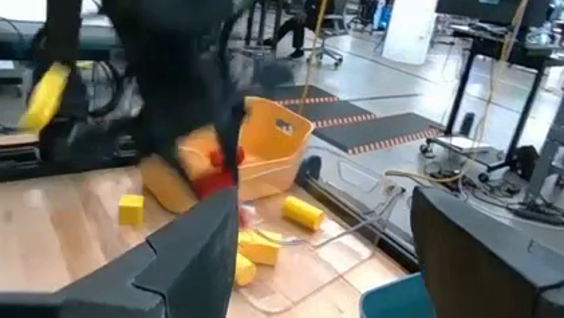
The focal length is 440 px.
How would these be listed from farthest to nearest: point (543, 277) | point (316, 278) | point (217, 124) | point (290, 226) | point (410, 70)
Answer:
point (410, 70), point (290, 226), point (316, 278), point (217, 124), point (543, 277)

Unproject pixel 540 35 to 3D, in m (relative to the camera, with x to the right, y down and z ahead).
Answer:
(1.691, -0.806, 2.780)

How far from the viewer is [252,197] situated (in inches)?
28.25

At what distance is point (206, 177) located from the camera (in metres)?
0.38

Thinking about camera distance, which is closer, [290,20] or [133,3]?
[133,3]

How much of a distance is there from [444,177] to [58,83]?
3.07 m

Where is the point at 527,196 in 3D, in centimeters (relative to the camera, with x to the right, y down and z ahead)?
(173.8, 26.4, 309.3)

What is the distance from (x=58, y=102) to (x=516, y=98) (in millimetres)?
3868

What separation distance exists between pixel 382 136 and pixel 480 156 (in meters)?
0.82

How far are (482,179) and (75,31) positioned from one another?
10.771 feet

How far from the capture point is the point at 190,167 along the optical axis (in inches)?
14.37

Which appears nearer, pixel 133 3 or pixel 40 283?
pixel 133 3

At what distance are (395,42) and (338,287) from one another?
5683mm

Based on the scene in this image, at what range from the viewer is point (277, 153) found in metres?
0.80

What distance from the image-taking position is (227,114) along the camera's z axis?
324 mm

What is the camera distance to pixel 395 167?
330.9 cm

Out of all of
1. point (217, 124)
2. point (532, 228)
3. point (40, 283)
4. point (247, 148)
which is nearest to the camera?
point (217, 124)

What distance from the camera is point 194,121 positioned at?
0.31 meters

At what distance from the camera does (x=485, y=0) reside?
2.82m

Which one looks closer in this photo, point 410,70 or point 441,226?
point 441,226

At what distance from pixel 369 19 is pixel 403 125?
96.51 inches

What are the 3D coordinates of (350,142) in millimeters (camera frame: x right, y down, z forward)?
(569, -138, 3635)

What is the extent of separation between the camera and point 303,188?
0.80m
